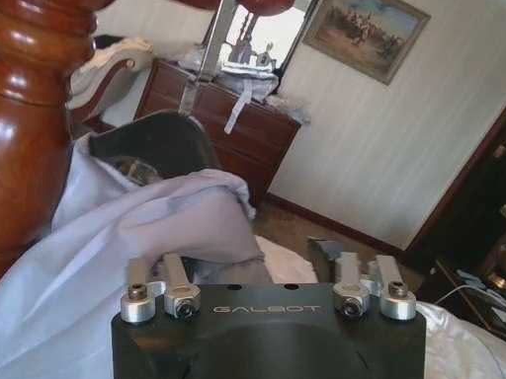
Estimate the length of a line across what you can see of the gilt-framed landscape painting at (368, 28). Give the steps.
Real span ≈ 81.1 cm
Opposite edges: (321, 4), (408, 50)
Apparent span = √((408 - 321)² + (50 - 4)²) = 98 px
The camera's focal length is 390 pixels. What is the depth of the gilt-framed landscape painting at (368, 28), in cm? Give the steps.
Depth = focal length · real span / apparent span = 390 · 81.1 / 98 = 322.7 cm
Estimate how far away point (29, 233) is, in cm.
29.6
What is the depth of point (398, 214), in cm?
365.1
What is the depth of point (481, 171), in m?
3.324
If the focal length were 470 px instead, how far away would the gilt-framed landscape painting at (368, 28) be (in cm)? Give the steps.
Depth = focal length · real span / apparent span = 470 · 81.1 / 98 = 388.9 cm
